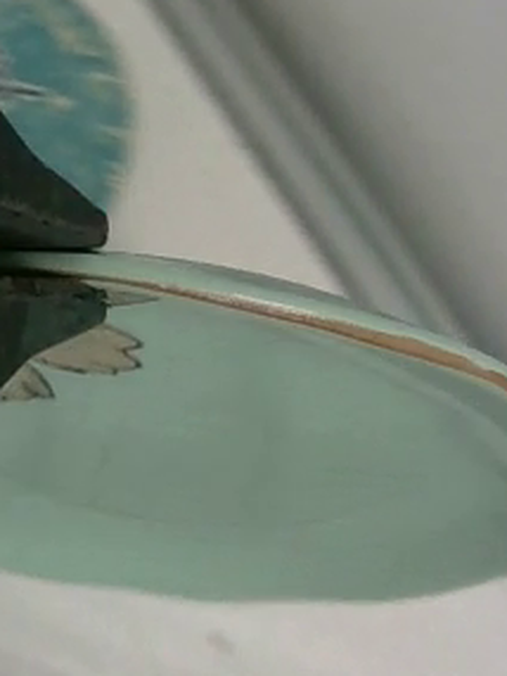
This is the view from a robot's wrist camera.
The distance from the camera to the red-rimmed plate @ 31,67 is 51.8 centimetres.
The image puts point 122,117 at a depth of 53.2 centimetres.
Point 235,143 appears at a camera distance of 55.2 centimetres.
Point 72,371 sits 19.4 centimetres from the camera.
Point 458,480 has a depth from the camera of 20.5 centimetres.
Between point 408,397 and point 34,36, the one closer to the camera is point 408,397.
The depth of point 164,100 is 54.5 centimetres.
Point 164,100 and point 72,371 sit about 38.1 centimetres from each other.
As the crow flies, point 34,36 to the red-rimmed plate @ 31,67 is 2.2 centimetres.
